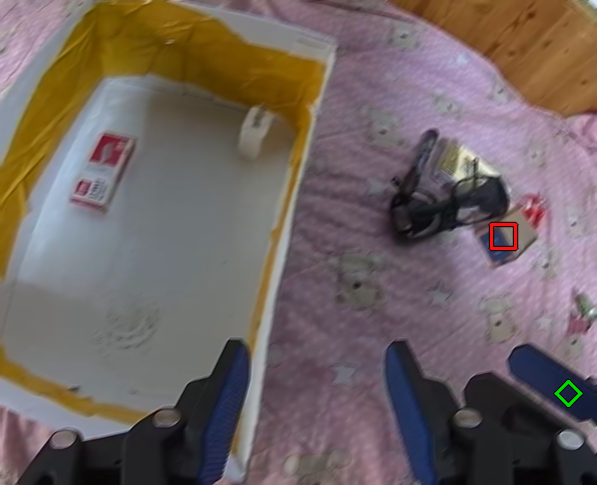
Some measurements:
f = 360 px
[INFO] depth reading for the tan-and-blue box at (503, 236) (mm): 341
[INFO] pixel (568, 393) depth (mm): 125
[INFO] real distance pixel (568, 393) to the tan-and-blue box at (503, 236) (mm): 247
